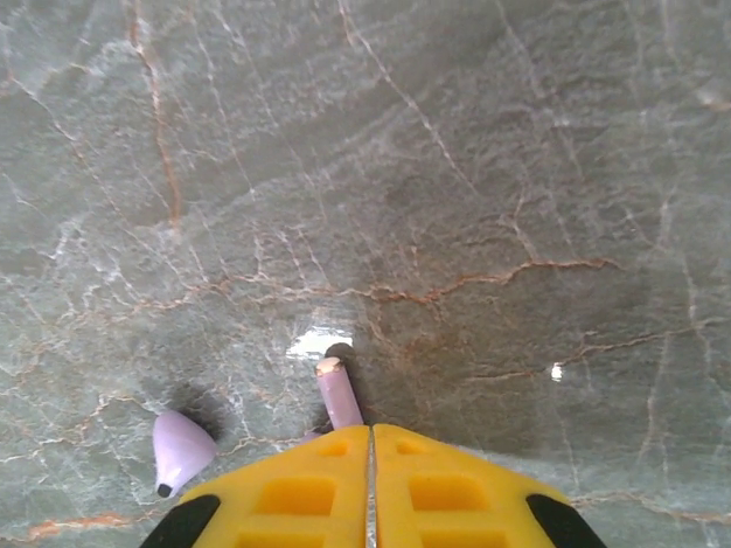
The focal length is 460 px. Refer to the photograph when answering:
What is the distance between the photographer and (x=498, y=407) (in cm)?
8.9

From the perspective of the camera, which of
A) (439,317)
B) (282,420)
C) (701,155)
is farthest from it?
(282,420)

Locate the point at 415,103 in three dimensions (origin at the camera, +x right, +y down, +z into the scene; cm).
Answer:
(0.8, -2.7, 7.2)

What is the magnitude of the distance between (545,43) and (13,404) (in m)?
0.166

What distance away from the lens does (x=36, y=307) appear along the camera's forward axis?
0.383ft

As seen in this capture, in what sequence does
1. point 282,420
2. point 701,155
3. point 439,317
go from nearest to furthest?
point 701,155
point 439,317
point 282,420

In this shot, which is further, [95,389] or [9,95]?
[95,389]

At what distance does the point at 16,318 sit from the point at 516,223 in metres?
0.127

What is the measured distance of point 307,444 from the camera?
0.261 ft

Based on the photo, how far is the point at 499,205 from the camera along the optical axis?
2.94 inches

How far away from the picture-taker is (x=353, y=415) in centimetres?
9.7

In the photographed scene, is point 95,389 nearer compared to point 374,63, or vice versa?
point 374,63

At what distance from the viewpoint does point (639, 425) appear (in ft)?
0.270

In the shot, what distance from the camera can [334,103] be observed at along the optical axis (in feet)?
0.249

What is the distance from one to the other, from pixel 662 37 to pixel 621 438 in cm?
6.7

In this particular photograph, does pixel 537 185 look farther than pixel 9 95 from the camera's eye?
No

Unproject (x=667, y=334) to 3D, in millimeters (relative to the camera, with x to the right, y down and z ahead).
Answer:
(50, 10, 75)

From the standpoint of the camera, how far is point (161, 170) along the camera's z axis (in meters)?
0.090

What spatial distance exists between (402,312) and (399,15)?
50 millimetres

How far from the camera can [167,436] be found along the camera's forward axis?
10.7 centimetres

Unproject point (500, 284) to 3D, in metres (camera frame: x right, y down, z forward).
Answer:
(0.024, 0.002, 0.080)

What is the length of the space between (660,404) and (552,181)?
0.045 meters

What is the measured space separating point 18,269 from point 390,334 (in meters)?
0.095
